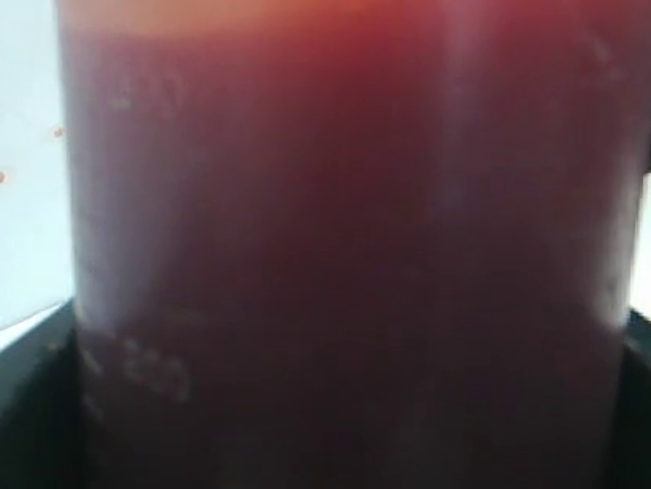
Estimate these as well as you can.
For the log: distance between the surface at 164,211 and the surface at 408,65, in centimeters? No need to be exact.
Straight-line distance, the surface at 164,211 to the surface at 408,65: 3 centimeters.

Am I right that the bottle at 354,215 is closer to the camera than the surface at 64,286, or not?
Yes

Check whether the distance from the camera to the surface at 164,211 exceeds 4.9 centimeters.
Yes

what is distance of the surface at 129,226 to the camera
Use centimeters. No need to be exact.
The surface at 129,226 is at a depth of 8 centimeters.

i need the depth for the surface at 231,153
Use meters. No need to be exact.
The distance from the camera to the surface at 231,153 is 0.07 meters.

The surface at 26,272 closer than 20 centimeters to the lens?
No

